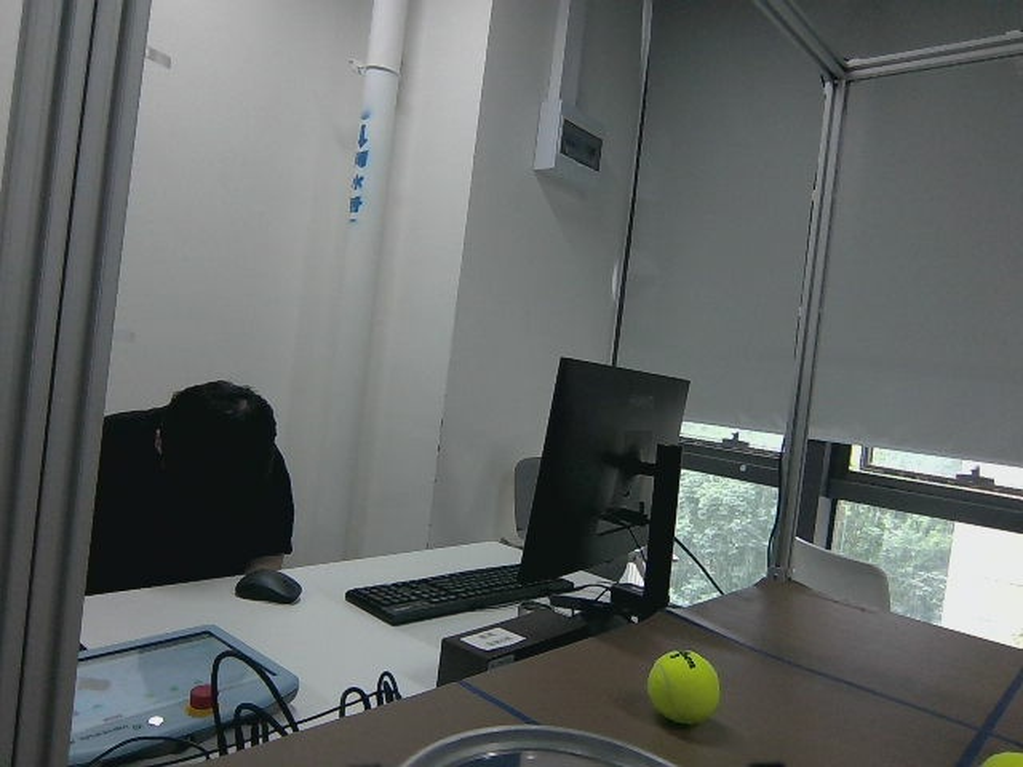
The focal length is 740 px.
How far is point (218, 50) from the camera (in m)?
2.384
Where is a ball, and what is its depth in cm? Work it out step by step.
Location: (683, 687)
Opposite edges: (648, 687), (718, 687)
Size in the image = 718 − 648 = 70 px
Actual size ≈ 6.7 cm
Distance from the camera = focal length × actual size / size in the image = 740 × 6.7 / 70 = 70.8 cm
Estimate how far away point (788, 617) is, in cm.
110.8
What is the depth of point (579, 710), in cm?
72.4
